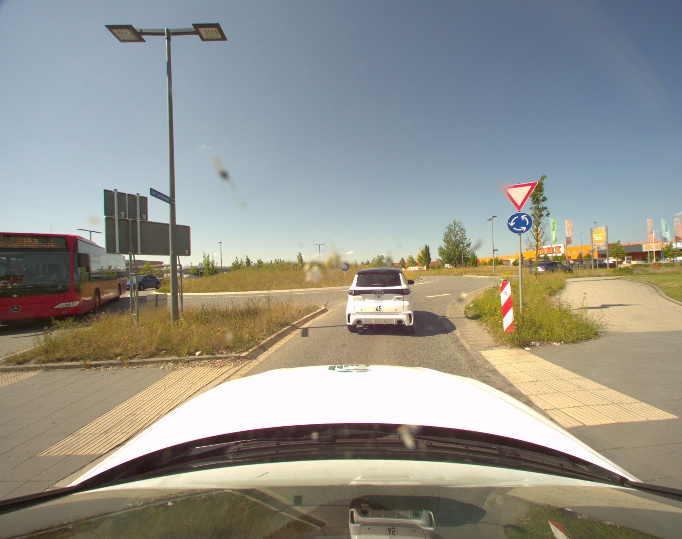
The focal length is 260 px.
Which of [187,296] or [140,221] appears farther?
[187,296]

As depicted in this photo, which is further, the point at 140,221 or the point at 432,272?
the point at 432,272

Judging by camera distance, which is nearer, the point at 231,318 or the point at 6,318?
the point at 231,318

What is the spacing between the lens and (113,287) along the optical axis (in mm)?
13560

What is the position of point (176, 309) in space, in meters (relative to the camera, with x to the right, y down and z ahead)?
(-4.74, 1.16, 7.17)

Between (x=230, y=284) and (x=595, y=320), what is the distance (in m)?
20.2

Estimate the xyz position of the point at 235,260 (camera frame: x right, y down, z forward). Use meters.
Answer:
(-28.72, -1.85, 66.26)

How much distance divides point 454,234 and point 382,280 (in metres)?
52.4

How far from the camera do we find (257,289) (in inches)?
647

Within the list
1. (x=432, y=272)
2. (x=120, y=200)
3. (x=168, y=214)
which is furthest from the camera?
(x=432, y=272)

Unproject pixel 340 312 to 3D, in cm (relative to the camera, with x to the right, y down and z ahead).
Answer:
(-16, 142, 829)

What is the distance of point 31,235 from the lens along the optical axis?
9120 mm

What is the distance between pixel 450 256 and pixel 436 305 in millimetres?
49130

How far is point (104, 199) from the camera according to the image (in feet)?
20.1

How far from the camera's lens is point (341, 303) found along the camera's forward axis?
10053mm

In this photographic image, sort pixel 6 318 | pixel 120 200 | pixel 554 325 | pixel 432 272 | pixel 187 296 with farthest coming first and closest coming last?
pixel 432 272
pixel 187 296
pixel 6 318
pixel 120 200
pixel 554 325

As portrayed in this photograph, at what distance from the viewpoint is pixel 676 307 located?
6641 mm

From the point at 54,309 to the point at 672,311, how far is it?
17.3m

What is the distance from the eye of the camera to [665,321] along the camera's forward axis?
17.8 ft

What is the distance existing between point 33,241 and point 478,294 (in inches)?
598

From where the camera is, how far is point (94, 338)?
501cm

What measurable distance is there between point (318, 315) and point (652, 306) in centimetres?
908

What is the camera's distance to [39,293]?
26.0 ft
